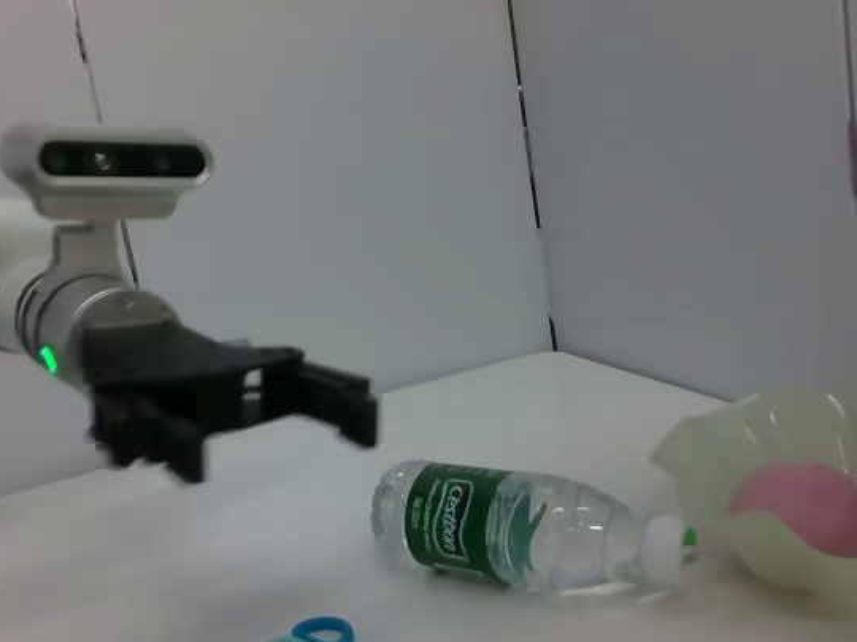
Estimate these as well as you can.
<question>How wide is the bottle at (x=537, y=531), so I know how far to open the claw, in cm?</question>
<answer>Roughly 6.1 cm.</answer>
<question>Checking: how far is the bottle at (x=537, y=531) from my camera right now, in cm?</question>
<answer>Roughly 50.4 cm.</answer>
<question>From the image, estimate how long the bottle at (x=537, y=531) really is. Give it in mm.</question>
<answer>Roughly 179 mm.</answer>
